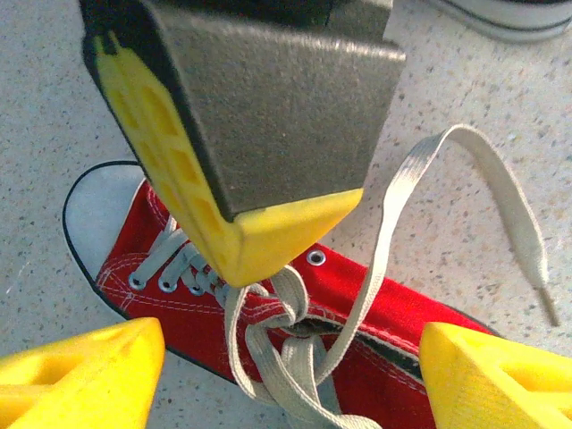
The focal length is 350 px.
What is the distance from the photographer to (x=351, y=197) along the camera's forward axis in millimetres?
80

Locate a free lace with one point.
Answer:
(399, 192)

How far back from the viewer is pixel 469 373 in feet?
0.228

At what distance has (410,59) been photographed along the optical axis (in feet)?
0.694

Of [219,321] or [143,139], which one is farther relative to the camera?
[219,321]

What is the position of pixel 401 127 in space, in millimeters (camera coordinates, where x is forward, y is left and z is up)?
(201, -67, 50)

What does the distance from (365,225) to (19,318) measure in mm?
232

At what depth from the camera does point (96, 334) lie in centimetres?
8.0

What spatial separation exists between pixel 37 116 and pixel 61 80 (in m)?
0.035

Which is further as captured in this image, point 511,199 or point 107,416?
point 511,199

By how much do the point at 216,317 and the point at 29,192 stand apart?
194mm

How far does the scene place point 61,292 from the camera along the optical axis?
22.6cm

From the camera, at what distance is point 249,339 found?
0.118 m

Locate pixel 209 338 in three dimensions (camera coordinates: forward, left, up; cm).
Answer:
(16.4, 3.6, -5.9)

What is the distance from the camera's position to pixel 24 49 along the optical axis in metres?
0.306

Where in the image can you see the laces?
[286,384]

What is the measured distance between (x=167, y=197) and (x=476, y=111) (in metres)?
0.179

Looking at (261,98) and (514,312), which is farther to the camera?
(514,312)

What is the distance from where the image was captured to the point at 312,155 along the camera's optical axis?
2.71 inches
